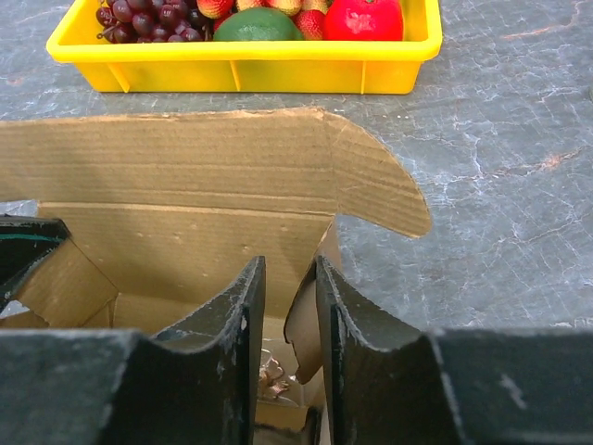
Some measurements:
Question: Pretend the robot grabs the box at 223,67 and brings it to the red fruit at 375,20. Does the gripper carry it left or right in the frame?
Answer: right

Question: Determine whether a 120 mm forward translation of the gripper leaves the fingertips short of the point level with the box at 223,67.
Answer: yes

